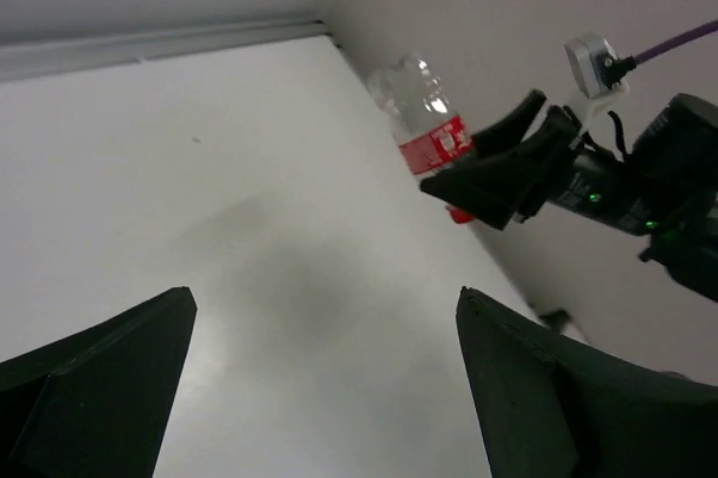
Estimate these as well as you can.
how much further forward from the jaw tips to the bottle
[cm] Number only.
23.9
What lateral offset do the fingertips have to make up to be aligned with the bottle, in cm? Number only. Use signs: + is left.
-8.4
